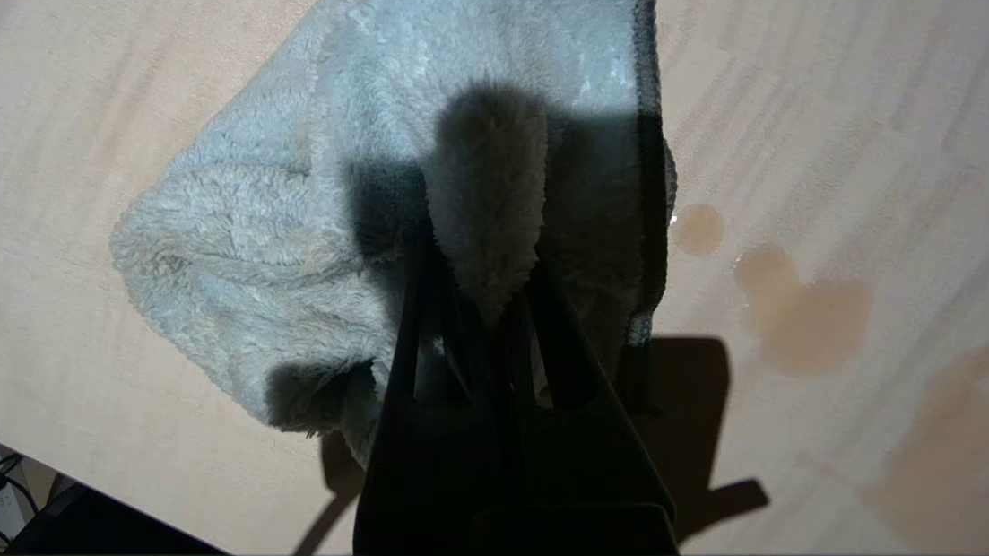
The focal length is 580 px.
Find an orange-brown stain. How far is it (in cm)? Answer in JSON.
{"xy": [805, 317], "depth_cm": 17.0}
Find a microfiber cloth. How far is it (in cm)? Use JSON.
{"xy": [307, 203], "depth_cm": 13.8}
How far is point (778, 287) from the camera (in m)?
0.169
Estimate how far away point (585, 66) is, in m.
0.142
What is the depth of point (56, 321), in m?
0.182
